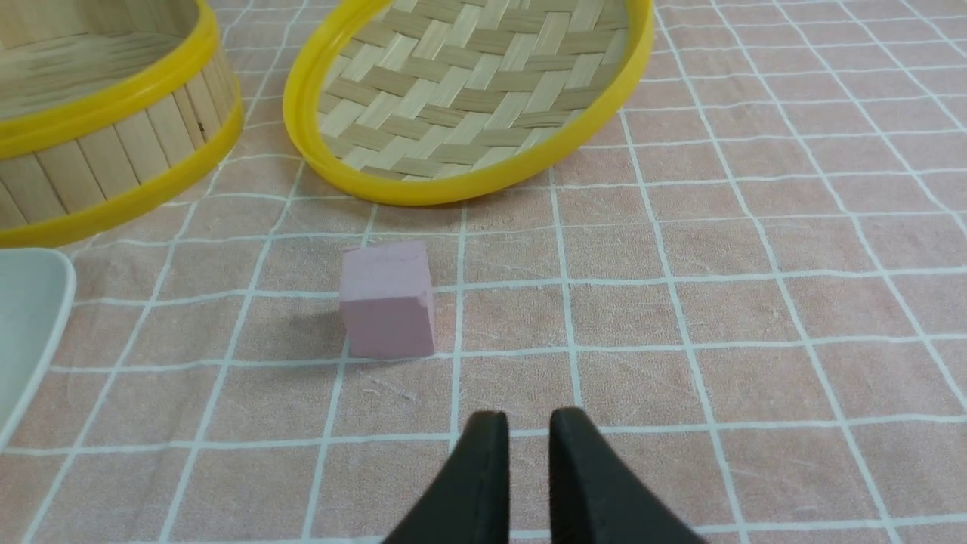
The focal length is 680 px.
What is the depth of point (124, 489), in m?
0.24
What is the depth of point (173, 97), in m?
0.33
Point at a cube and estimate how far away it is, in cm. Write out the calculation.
Location: (387, 299)
Opposite edges: (382, 245), (390, 358)
Size in pixels = sqrt((390 - 382)**2 + (358 - 245)**2) = 113 px
Physical size ~ 4.4 cm
Depth = focal length * physical size / size in pixels = 680 * 4.4 / 113 = 26.5 cm
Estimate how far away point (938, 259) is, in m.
0.29
